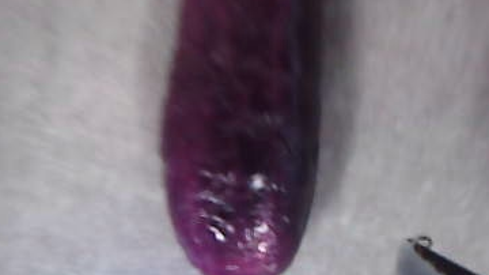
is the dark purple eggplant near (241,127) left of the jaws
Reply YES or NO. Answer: NO
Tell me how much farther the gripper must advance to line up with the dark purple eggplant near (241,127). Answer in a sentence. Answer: The approach-axis offset between the TCP and the dark purple eggplant near (241,127) is 0.035 m.
